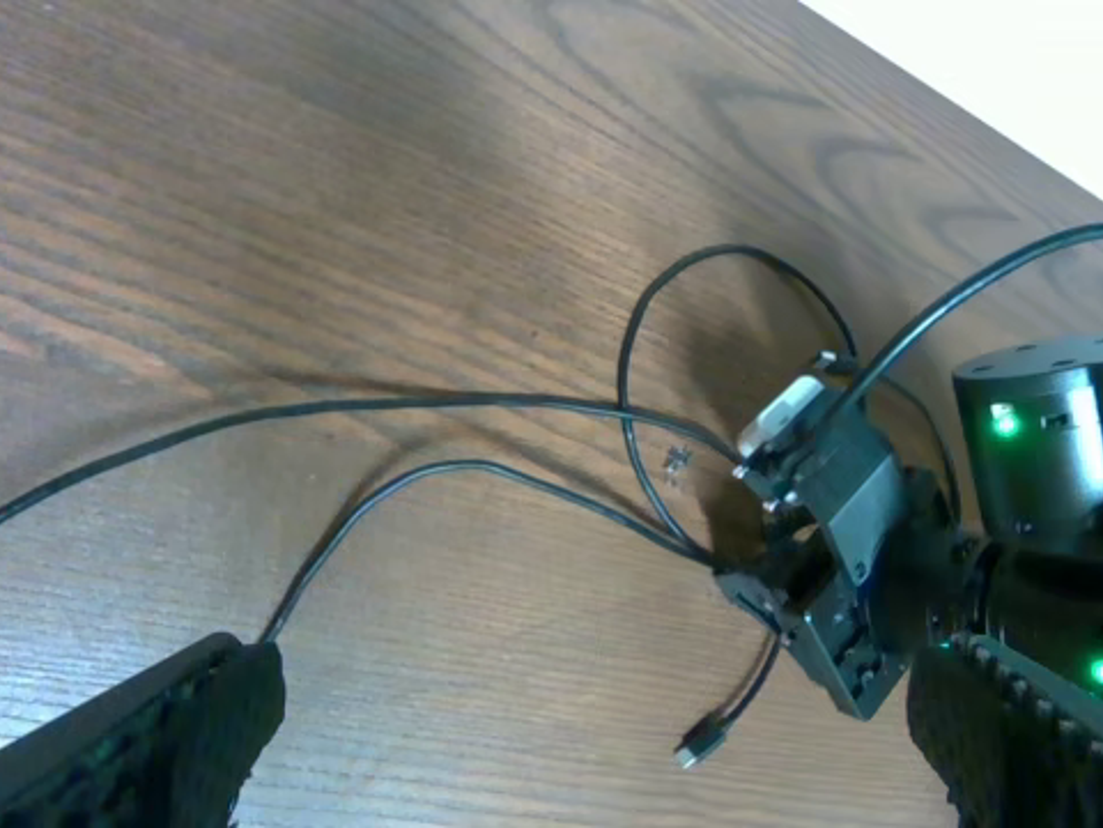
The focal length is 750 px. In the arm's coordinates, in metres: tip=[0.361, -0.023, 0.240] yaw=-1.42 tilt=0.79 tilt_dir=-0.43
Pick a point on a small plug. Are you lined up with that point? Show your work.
Small plug: pixel (704, 737)
Where the gripper would land if lowered vertically: (309, 586)
Error right in the picture ≈ 0.199 m
Error up in the picture ≈ -0.080 m
Picture right, in the arm's axes = (cos(yaw), sin(yaw)) = (cos(-1.42), sin(-1.42)) = (0.150, -0.989)
Picture up, in the arm's axes = (-sin(yaw), cos(yaw)) = (0.989, 0.150)
Move = error right × picture right + error up × picture up = 0.199 × (0.150, -0.989) + (-0.080) × (0.989, 0.150) = (-0.049, -0.209) m
Target = tip + move = (0.361, -0.023) + (-0.049, -0.209) = (0.312, -0.232) m
Distance to move = √((-0.049)² + (-0.209)²) = 0.215 m
Lined up (within 0.02 m)? 0.215 ≥ 0.02, so no
